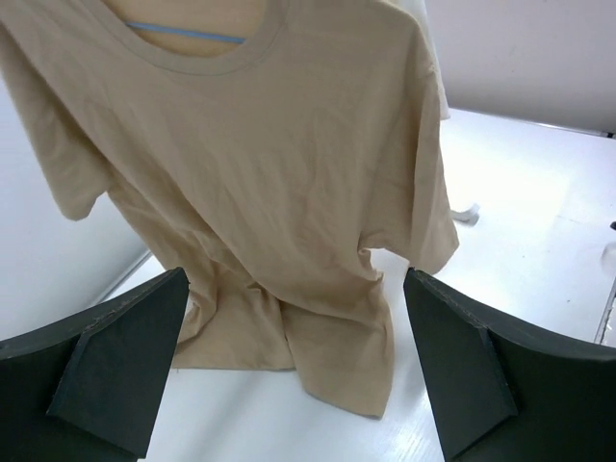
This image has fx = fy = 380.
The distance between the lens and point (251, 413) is 51 cm.
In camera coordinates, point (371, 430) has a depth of 46 cm.
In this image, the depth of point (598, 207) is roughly 59 cm.
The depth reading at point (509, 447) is 8 cm.
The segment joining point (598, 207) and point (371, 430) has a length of 49 cm.
